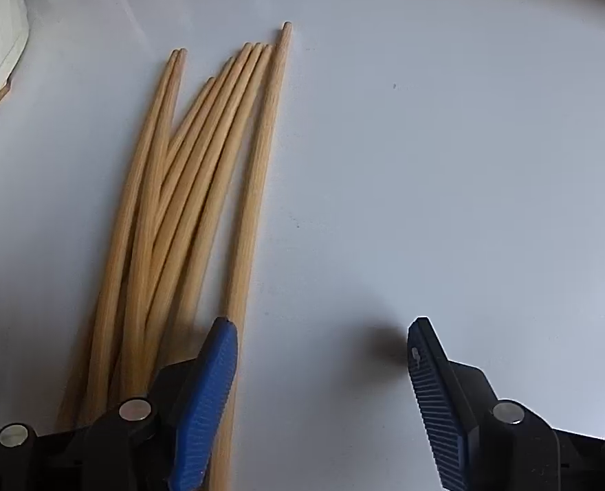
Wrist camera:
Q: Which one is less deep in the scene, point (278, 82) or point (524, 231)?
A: point (524, 231)
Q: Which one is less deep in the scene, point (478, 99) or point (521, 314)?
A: point (521, 314)
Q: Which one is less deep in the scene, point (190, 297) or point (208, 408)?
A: point (208, 408)
